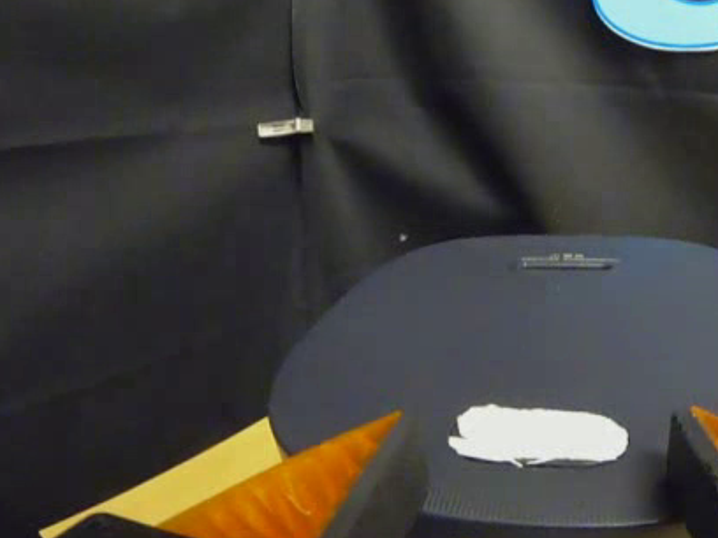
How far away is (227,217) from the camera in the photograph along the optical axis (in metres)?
0.944

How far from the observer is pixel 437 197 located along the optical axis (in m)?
0.950

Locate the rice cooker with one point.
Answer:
[555, 373]

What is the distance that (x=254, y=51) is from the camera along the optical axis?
0.904 meters

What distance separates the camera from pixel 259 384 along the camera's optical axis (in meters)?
1.041

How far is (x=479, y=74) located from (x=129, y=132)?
1.812ft

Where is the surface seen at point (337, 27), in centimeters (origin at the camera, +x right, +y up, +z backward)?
(-6.4, 48.5, -93.7)

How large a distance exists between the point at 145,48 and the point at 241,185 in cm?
31.0

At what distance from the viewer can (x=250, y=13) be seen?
87.5cm

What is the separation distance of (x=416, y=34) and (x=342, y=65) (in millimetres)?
160

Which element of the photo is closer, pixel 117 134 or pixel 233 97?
pixel 117 134

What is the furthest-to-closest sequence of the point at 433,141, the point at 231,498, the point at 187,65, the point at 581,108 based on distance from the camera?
the point at 433,141
the point at 187,65
the point at 581,108
the point at 231,498

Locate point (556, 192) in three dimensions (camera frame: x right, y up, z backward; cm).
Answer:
(29.6, 12.9, -79.9)

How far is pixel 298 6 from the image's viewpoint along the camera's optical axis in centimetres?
92.7

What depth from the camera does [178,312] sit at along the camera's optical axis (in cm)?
90.8

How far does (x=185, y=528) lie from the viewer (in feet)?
0.352

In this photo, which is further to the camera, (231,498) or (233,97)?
(233,97)

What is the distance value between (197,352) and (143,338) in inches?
4.27
